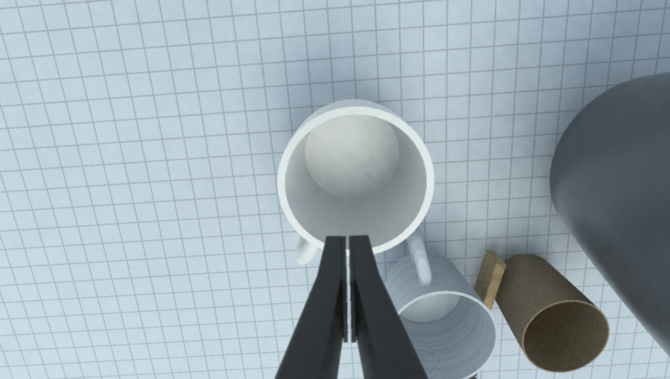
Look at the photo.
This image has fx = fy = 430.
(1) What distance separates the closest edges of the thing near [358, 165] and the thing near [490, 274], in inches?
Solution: Around 4.1in
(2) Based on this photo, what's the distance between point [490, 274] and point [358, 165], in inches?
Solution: Around 5.8in
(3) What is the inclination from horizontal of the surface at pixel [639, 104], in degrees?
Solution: Around 82°
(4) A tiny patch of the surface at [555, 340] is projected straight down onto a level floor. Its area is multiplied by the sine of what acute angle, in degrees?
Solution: Around 2°
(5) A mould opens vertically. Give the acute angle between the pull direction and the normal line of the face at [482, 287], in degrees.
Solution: Around 90°
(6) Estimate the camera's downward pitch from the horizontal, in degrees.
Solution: Around 72°
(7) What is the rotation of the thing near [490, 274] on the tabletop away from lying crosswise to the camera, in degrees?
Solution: Around 80°
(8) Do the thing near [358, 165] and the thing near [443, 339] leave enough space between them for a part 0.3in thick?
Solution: Yes
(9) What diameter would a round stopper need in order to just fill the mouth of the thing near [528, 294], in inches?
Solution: Around 2.4in
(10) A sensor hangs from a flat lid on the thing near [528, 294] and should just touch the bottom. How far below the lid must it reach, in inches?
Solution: Around 3.1in
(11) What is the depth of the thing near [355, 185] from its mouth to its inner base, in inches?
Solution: Around 3.4in
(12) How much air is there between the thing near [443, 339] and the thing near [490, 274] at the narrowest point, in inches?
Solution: Around 0.4in
